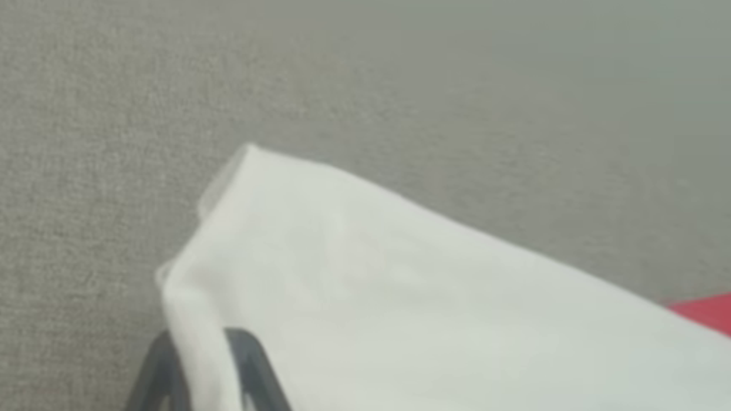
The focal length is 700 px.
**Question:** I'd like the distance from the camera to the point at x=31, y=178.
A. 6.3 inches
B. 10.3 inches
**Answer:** A

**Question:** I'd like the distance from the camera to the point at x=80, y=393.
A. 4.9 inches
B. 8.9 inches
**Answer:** A

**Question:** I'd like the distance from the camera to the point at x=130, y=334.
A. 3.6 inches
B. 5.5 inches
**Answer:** B

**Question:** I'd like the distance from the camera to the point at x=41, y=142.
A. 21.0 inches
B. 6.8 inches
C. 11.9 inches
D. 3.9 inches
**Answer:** B

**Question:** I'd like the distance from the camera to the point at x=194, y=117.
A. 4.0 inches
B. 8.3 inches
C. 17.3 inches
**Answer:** B

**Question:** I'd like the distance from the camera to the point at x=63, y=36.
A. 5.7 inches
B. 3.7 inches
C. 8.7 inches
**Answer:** C

